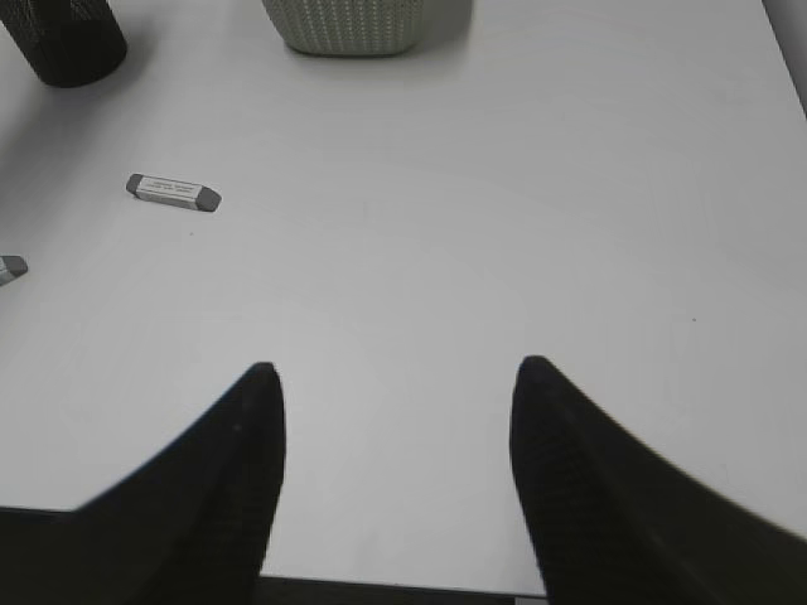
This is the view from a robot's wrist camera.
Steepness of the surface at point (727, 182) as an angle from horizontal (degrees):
0°
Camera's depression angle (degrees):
61°
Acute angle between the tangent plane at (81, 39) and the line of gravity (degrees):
4°
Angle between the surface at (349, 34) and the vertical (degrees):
9°
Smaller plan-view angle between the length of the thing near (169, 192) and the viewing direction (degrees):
72°
